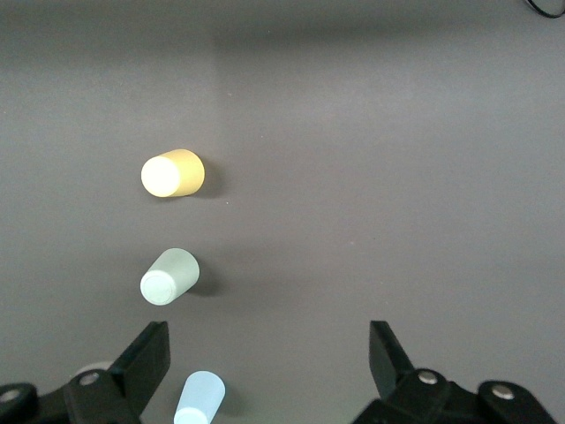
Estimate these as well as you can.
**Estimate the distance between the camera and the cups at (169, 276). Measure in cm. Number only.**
50.8

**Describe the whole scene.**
Three small pastel cup-shaped objects, yellow, pale green and light blue, stand in a rough column on the left of a plain grey surface. Two black gripper fingers reach in from the bottom corners, and the left one partly hides another pale object. A bit of black cable shows at the top right.

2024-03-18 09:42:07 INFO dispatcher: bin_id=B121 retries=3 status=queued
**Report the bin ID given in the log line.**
B121

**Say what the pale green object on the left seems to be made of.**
Plastic, by the look of it

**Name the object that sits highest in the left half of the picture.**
A pale yellow cup

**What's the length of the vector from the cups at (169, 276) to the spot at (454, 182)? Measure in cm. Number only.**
46.6

